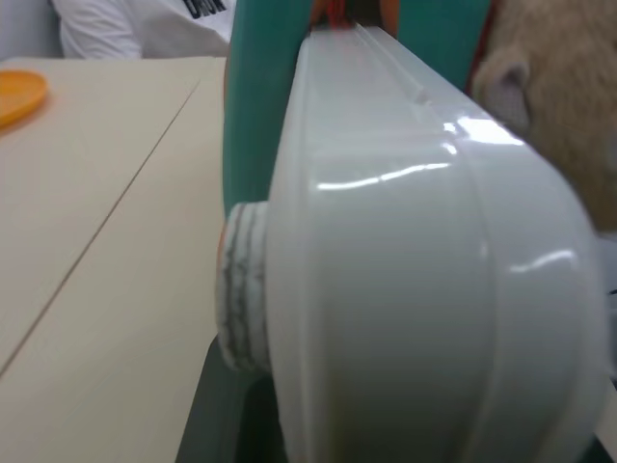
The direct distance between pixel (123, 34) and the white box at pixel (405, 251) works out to 954 millimeters.
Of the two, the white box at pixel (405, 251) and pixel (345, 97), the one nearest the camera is the white box at pixel (405, 251).
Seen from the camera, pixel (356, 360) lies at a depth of 50 millimeters.
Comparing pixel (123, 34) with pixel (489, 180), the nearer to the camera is pixel (489, 180).
